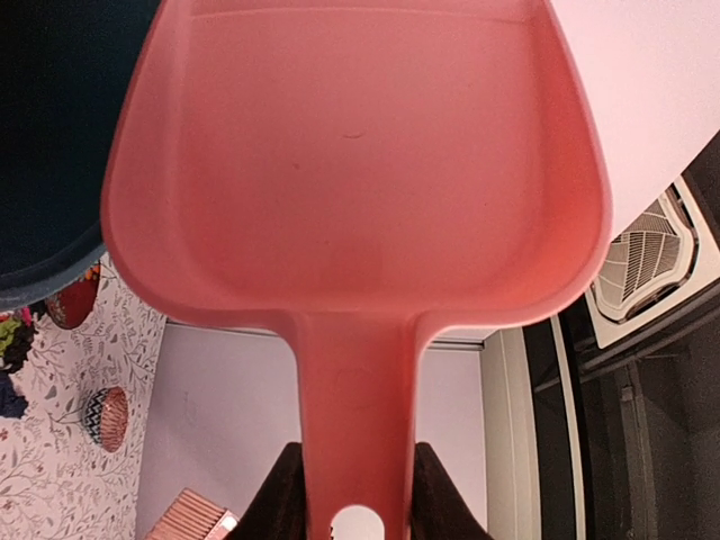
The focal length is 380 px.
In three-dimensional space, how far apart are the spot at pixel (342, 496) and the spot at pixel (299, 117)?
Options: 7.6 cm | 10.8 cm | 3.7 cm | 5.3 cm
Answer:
10.8 cm
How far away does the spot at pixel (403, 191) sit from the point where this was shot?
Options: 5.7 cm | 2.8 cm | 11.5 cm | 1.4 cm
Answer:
11.5 cm
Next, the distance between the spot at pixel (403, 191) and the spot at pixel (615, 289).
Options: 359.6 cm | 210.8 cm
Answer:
210.8 cm
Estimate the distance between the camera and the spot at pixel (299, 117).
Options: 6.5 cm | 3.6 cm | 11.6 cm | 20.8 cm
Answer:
11.6 cm
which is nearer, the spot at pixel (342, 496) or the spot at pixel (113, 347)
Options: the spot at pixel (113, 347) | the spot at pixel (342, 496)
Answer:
the spot at pixel (342, 496)
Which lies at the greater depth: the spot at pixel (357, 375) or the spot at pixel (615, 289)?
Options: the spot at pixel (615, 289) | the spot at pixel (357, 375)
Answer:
the spot at pixel (615, 289)
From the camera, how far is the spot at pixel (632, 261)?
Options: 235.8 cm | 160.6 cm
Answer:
160.6 cm
